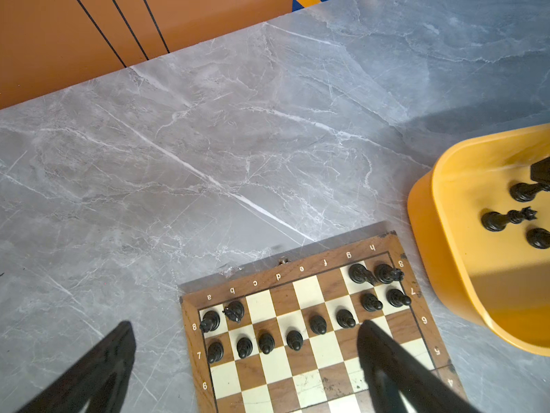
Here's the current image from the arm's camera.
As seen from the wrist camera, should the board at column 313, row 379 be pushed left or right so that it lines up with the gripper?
left
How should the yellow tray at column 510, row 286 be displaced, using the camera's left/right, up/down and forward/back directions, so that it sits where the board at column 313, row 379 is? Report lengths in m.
left by 0.201, then down by 0.079, then back by 0.012
